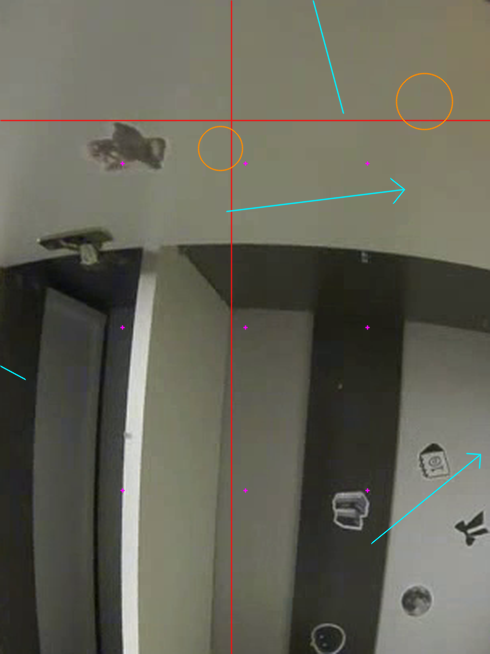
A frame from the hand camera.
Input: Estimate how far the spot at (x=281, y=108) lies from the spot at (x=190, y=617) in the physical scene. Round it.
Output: around 48 cm
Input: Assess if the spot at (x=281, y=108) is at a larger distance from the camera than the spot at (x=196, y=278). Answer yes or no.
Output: no
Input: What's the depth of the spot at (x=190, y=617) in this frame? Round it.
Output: around 47 cm
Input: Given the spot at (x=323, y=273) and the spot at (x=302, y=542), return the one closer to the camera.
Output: the spot at (x=323, y=273)
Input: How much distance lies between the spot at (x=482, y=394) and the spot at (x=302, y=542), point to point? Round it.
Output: around 30 cm
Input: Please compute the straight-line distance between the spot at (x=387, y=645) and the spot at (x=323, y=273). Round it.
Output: around 44 cm
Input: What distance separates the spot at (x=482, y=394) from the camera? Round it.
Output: around 55 cm
